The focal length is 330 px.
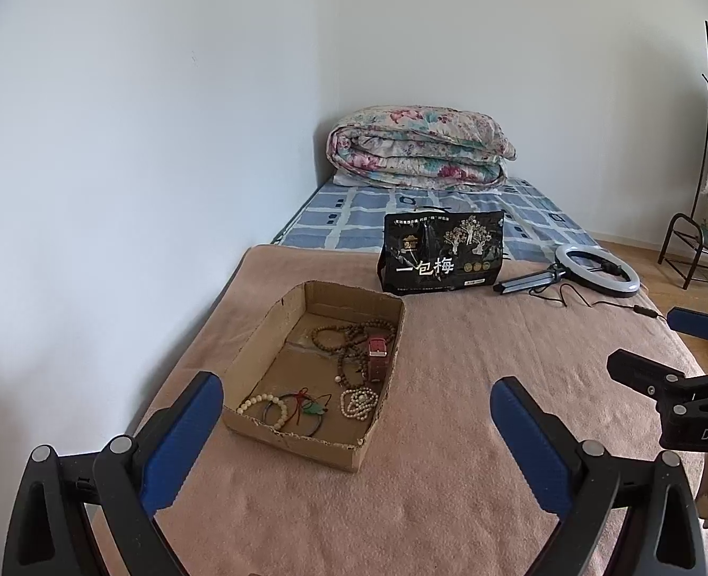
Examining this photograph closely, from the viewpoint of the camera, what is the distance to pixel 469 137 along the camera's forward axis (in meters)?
1.072

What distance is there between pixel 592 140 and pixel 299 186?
166.3 centimetres

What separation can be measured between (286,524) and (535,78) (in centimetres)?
197.7

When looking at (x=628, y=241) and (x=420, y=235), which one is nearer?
(x=420, y=235)

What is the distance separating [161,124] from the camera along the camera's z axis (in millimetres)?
360

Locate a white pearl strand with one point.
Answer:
(360, 403)

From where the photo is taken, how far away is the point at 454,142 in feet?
3.623

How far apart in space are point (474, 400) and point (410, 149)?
40.53 inches

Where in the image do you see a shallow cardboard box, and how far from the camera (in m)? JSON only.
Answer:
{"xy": [252, 353], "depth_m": 0.394}

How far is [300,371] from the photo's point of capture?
42.7 cm

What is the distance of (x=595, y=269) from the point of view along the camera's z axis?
0.667 meters

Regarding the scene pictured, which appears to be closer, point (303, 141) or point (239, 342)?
point (239, 342)

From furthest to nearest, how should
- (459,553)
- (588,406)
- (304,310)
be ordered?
(304,310)
(588,406)
(459,553)

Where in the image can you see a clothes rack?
[699, 183]

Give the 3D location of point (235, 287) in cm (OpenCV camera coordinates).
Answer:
(-22.7, -0.1, 59.9)

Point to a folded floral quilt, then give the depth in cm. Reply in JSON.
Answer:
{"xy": [421, 148], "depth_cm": 115.6}

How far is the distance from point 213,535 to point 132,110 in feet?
1.622

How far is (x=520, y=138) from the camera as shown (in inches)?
57.86

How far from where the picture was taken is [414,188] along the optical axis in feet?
4.031

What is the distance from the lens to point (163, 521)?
0.235m

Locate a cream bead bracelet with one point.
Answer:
(268, 406)

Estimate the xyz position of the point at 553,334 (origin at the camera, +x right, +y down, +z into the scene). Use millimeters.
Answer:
(344, 81, 485)

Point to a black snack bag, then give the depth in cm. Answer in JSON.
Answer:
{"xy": [443, 252], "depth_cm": 57.3}
